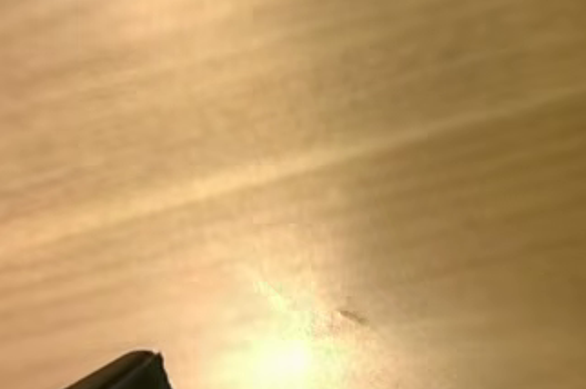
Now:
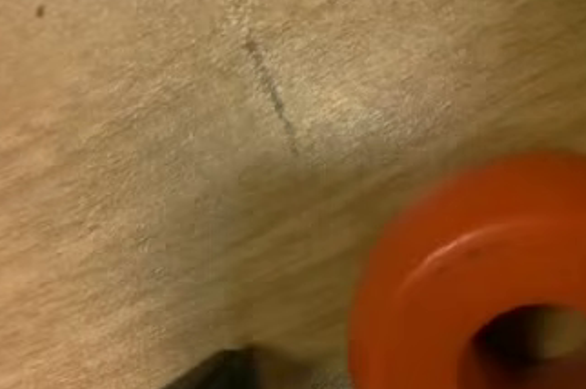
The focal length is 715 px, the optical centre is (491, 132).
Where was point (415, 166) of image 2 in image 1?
out of view
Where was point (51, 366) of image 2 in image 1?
out of view
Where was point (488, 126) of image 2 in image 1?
out of view
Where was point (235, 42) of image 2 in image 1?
out of view
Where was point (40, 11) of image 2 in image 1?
out of view
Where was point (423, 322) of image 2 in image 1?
out of view
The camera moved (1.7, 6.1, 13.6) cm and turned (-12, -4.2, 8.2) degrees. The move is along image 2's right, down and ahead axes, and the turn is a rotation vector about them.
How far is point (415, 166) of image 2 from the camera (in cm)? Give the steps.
Match in image 1: out of view, so can't triangulate
Estimated depth ≈ 9.0 cm
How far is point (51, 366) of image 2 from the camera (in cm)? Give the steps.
Match in image 1: out of view, so can't triangulate
Estimated depth ≈ 9.6 cm
